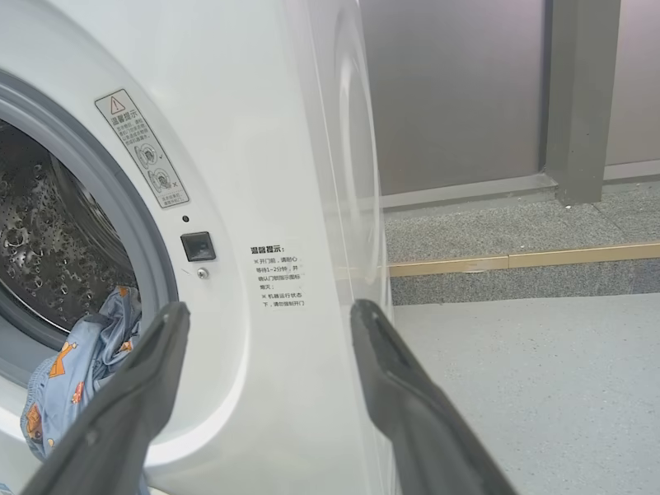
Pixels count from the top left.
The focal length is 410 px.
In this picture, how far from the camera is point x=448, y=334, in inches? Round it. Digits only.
35
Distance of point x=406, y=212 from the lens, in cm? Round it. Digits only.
125
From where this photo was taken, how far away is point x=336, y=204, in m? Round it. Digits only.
0.29
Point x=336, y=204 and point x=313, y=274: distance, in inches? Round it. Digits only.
2
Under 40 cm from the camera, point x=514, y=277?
No
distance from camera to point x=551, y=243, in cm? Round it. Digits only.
96
